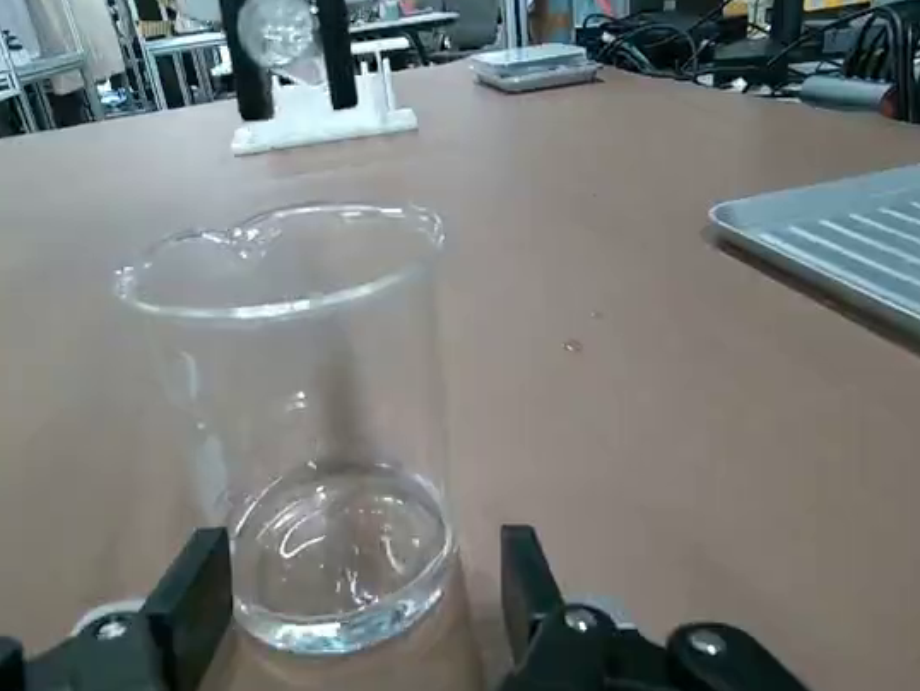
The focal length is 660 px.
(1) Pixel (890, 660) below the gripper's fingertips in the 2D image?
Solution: yes
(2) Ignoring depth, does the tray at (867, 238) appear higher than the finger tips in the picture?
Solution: yes
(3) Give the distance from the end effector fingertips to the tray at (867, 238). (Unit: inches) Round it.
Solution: 13 in
